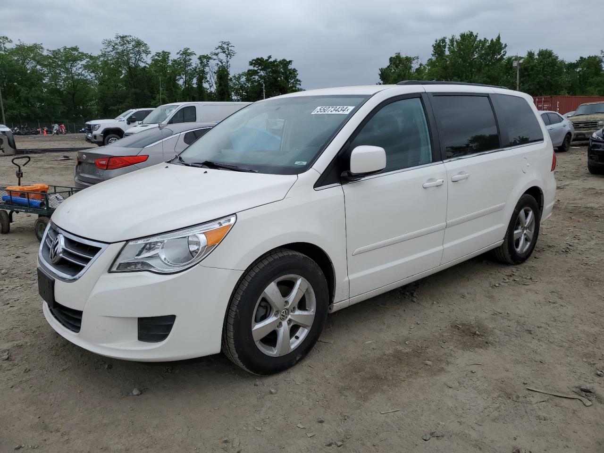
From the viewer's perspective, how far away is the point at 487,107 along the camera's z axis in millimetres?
4582

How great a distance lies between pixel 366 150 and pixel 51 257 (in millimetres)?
2090

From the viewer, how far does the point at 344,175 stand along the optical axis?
3.27m

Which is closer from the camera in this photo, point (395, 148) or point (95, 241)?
point (95, 241)

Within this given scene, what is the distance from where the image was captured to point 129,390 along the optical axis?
3002 mm

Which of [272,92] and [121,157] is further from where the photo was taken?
[272,92]

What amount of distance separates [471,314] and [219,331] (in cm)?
224

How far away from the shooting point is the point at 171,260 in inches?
104

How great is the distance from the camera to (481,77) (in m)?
51.6

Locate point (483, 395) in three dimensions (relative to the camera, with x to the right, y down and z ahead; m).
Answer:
(1.06, 0.99, 2.90)

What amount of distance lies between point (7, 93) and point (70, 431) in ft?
260

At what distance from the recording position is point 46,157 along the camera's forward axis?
1927cm

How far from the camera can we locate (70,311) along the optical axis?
286 centimetres

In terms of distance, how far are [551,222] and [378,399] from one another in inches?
213

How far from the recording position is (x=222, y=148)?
3.91 meters

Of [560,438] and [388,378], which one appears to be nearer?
[560,438]

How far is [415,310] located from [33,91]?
76877 mm

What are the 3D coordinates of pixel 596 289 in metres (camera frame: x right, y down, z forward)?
(2.71, 0.57, 4.54)

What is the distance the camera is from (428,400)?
287 centimetres

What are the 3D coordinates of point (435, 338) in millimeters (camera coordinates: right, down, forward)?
(982, 826, 3641)

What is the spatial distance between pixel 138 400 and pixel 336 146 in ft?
6.55

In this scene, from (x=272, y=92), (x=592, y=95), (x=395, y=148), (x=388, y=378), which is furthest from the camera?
(x=592, y=95)

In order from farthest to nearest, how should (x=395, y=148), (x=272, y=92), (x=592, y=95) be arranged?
(x=592, y=95) → (x=272, y=92) → (x=395, y=148)
